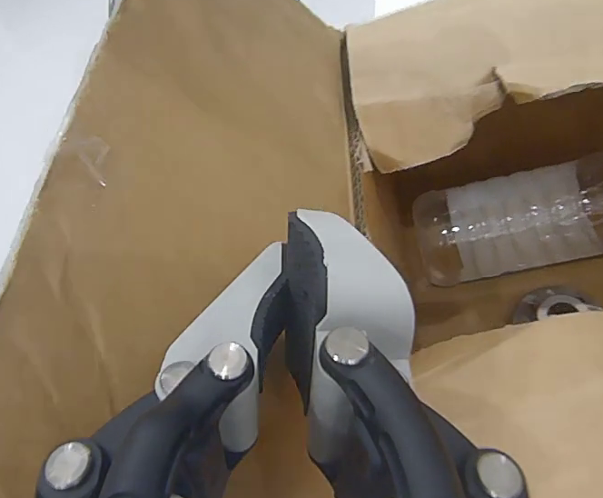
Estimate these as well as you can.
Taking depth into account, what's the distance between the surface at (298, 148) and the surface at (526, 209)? 7.2 inches.
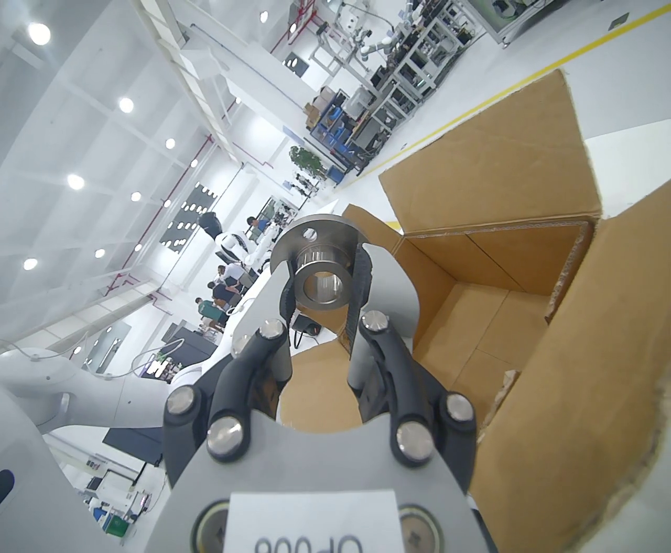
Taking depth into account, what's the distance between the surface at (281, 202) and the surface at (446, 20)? 222.9 inches.
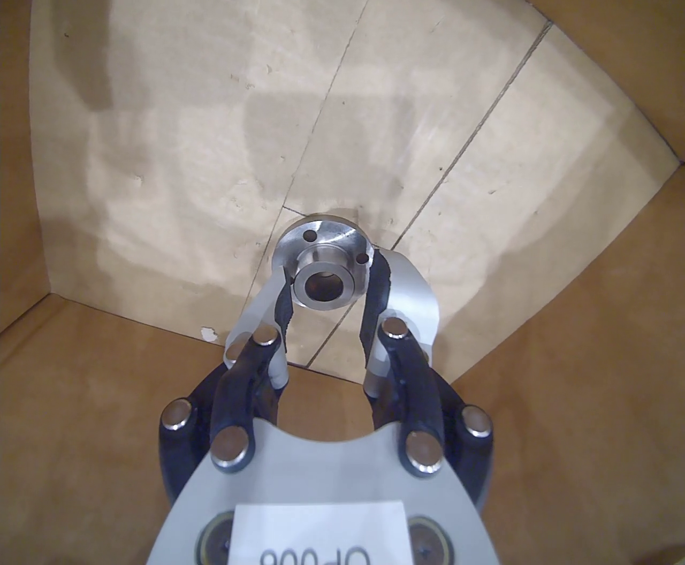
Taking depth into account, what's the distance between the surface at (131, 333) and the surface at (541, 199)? 9.4 inches.
